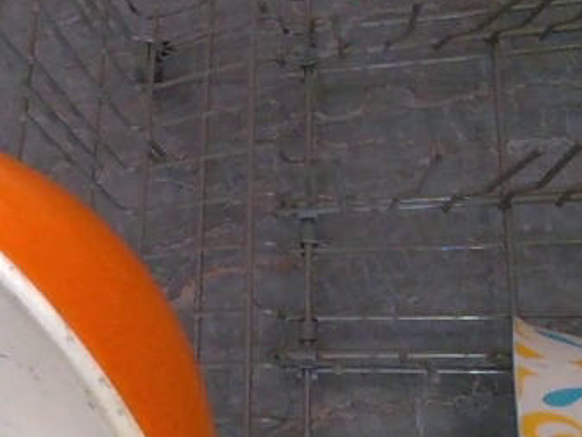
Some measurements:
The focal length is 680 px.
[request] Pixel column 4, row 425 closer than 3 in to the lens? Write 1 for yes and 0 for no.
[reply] 0
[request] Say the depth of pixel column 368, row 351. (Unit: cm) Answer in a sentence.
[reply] In this image, the depth of pixel column 368, row 351 is roughly 39.9 cm.
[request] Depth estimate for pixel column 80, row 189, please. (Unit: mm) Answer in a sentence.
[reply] The estimated depth of pixel column 80, row 189 from the camera is 469 mm.
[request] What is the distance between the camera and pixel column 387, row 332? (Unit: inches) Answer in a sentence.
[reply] Pixel column 387, row 332 sits 16.0 in from the camera.
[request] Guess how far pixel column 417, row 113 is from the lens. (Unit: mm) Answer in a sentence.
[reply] The z-distance from the camera to pixel column 417, row 113 is 456 mm.
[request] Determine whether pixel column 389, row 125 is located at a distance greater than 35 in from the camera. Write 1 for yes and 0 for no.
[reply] 0
